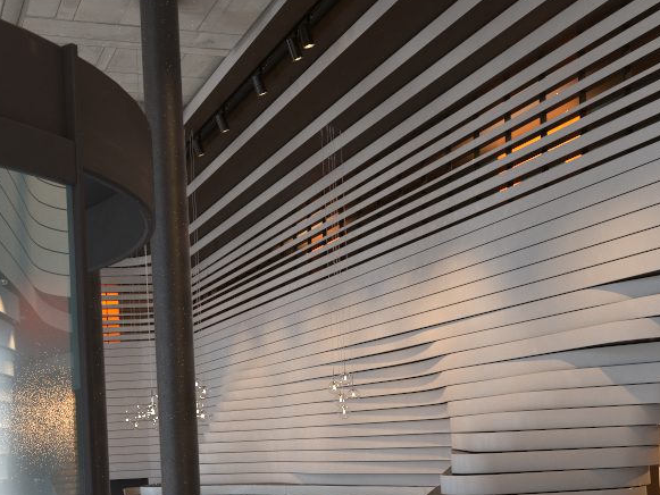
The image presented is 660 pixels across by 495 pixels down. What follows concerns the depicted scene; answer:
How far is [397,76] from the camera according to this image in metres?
11.7

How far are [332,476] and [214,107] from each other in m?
5.63

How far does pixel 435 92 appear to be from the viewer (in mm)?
11763

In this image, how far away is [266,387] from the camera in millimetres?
16650

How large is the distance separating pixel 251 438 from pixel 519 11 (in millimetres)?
9037

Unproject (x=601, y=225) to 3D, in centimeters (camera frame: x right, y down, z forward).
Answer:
(237, -16, 927)

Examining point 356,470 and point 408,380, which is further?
point 356,470

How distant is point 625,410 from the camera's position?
891cm

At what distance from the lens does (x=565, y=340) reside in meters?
9.50

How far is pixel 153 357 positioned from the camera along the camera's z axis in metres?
21.7

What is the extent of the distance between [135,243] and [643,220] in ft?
19.2

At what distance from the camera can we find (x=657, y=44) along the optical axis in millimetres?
8871

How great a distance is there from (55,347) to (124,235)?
1.58m

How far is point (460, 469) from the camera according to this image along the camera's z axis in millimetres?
8844

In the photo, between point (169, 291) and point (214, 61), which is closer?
point (169, 291)

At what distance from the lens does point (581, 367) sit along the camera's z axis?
9411 mm

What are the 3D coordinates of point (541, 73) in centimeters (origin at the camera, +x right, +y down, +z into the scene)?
(200, -163, 1032)

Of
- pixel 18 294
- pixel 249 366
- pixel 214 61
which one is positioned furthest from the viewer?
pixel 249 366

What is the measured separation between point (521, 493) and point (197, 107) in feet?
22.6

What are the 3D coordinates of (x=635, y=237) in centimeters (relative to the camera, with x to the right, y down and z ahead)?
(255, -5, 887)

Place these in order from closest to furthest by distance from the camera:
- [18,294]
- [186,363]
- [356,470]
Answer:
[18,294], [186,363], [356,470]

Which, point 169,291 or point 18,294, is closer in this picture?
point 18,294

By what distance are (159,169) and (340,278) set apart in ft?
16.4
